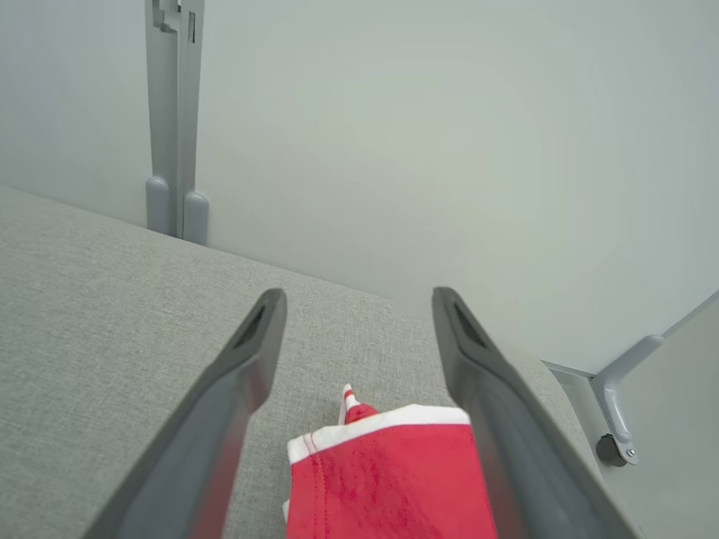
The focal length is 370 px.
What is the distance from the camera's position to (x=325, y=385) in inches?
10.86

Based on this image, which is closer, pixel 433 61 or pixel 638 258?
pixel 433 61

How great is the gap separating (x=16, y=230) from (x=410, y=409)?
1.124ft

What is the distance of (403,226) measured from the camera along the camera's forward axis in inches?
24.28

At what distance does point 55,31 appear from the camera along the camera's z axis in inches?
18.72

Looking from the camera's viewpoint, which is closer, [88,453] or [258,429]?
[88,453]

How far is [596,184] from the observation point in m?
0.543

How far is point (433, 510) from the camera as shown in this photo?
16.8 cm

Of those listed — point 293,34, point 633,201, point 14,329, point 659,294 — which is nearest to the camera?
point 14,329

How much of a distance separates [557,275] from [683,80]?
31.8 centimetres

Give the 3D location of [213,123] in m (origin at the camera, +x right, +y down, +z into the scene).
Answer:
(-0.215, -0.215, 0.536)

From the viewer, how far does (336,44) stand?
1.505 feet

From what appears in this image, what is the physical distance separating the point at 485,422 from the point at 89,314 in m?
0.281

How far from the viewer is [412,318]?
1.237 ft

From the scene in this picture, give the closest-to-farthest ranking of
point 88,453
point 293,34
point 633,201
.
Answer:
point 88,453 < point 293,34 < point 633,201

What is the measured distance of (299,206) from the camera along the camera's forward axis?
2.001ft

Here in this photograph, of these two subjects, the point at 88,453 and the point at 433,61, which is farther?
the point at 433,61

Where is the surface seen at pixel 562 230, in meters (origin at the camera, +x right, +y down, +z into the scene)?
(0.323, -0.062, 0.595)

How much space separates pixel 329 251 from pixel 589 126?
16.77 inches

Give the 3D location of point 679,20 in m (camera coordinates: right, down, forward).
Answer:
(0.367, -0.286, 0.414)

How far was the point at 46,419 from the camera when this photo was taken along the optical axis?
19.6 cm

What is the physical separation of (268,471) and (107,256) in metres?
0.223

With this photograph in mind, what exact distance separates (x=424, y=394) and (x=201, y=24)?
0.509 metres
